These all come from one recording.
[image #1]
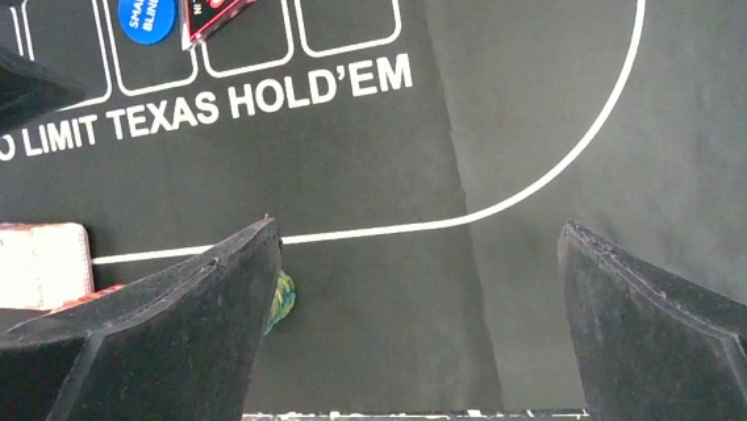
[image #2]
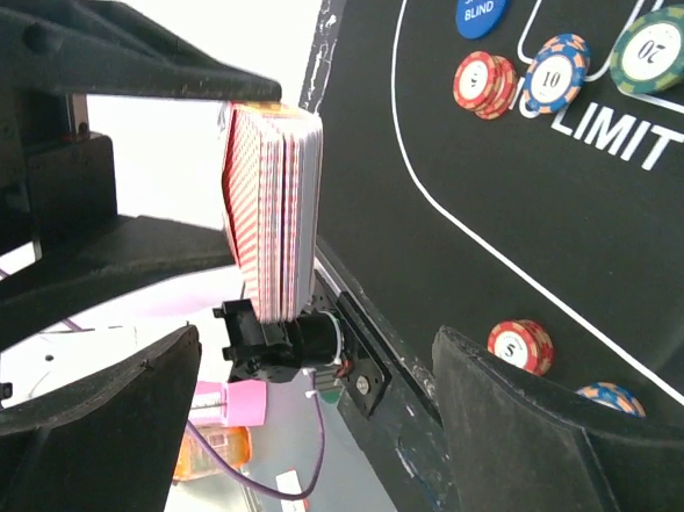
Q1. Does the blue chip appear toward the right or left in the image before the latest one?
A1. Left

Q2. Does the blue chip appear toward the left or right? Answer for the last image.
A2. Right

